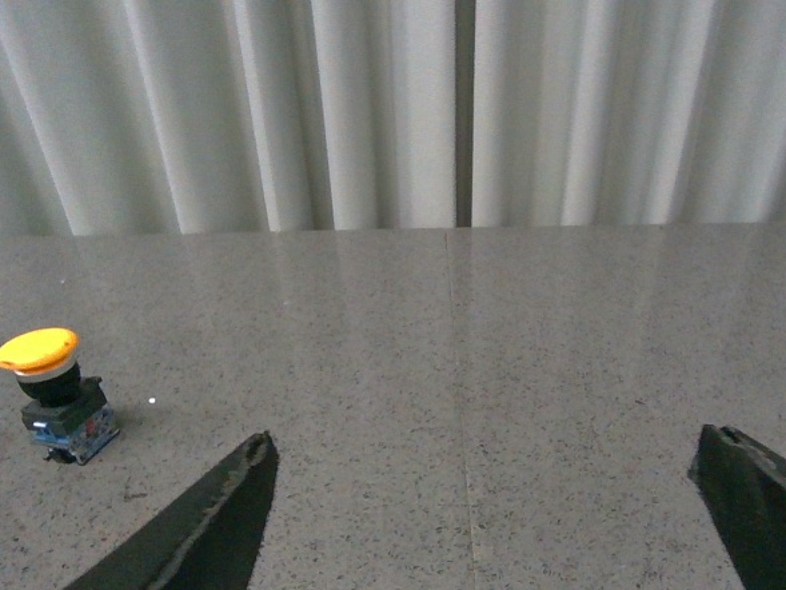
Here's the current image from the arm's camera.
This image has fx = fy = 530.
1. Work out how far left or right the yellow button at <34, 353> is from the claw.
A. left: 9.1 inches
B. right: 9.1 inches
A
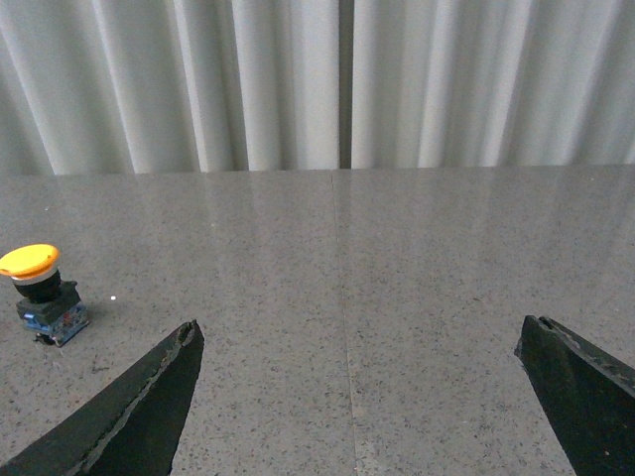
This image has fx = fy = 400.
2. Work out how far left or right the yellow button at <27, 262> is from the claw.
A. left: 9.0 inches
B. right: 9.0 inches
A
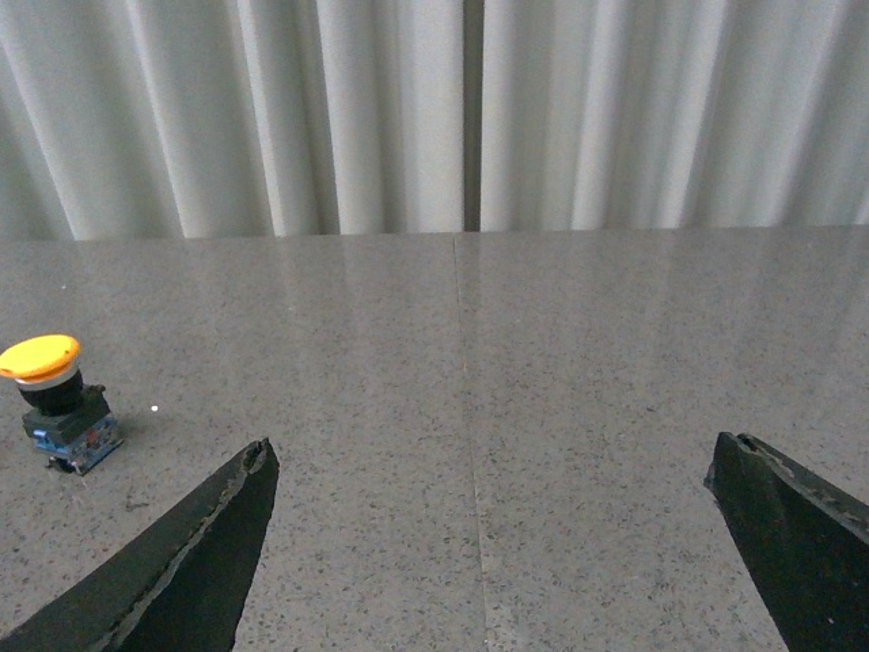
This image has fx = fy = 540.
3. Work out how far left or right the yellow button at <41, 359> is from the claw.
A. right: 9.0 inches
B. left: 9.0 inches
B
